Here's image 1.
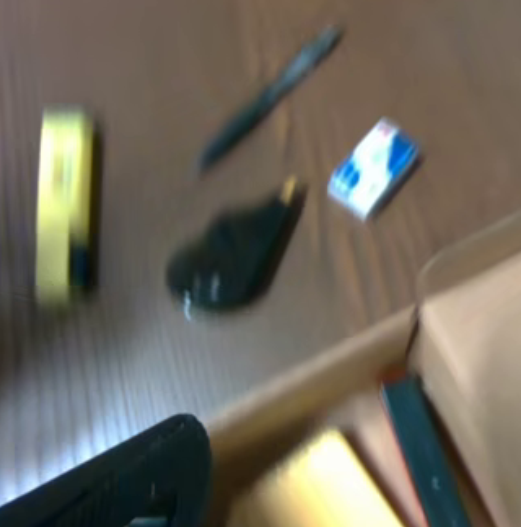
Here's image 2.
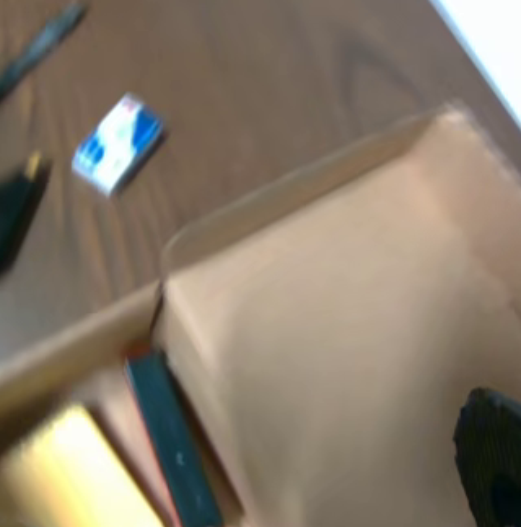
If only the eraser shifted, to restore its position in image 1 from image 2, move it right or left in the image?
Right

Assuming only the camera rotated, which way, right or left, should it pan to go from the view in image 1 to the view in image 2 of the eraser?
Right

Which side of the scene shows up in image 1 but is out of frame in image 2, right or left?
Left

